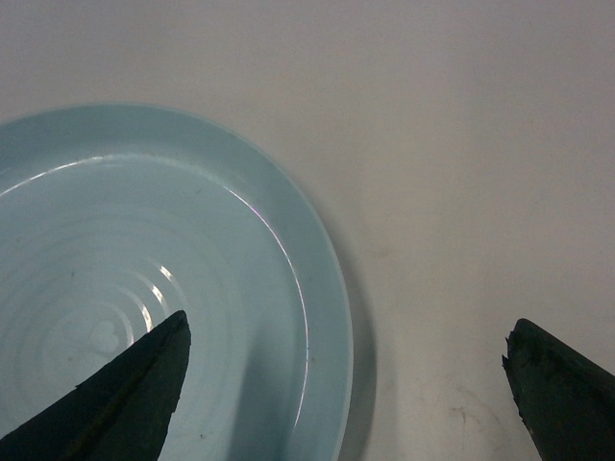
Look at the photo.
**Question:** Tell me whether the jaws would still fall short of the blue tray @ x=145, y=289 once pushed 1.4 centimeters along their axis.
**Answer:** Yes.

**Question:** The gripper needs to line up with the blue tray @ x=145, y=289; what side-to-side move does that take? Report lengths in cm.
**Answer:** 6.9 centimeters left.

